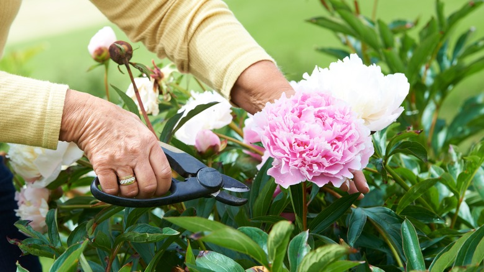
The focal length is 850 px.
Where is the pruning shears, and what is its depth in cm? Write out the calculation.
Position in the image: (185, 189)
Endpoints: (90, 191), (248, 187)
Apparent span = √((248 - 90)² + (191 - 187)²) = 158 px
Physical span ≈ 20.1 cm
Depth = focal length × physical span / apparent span = 850 × 20.1 / 158 = 108.1 cm
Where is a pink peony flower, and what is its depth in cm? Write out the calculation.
Position in the image: (312, 138)
Endpoints: (255, 123), (371, 153)
Apparent span = √((371 - 255)² + (153 - 123)²) = 120 px
Physical span ≈ 14.7 cm
Depth = focal length × physical span / apparent span = 850 × 14.7 / 120 = 104.1 cm
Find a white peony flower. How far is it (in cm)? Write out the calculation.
Position in the image: (360, 90)
Endpoints: (304, 74), (403, 107)
Apparent span = √((403 - 304)² + (107 - 74)²) = 104 px
Physical span ≈ 13.2 cm
Depth = focal length × physical span / apparent span = 850 × 13.2 / 104 = 107.9 cm
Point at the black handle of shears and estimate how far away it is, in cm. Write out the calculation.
Position in the image: (172, 198)
Endpoints: (94, 197), (218, 189)
Apparent span = √((218 - 94)² + (197 - 189)²) = 124 px
Physical span ≈ 15.7 cm
Depth = focal length × physical span / apparent span = 850 × 15.7 / 124 = 107.6 cm
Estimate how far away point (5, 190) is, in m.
1.381
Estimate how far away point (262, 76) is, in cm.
128.6
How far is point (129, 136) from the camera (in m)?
1.075
